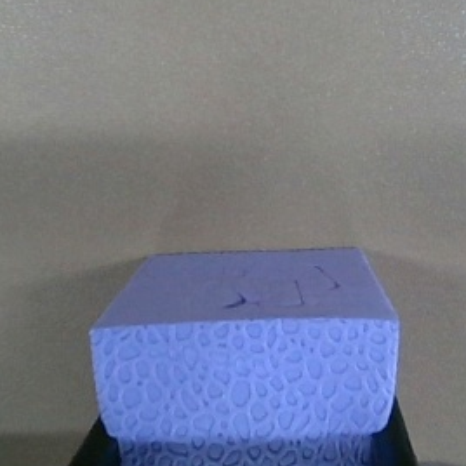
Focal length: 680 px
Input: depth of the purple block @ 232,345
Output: The depth of the purple block @ 232,345 is 13 centimetres.
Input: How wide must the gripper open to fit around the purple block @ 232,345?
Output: The span of the purple block @ 232,345 from edge to edge is 6 centimetres.
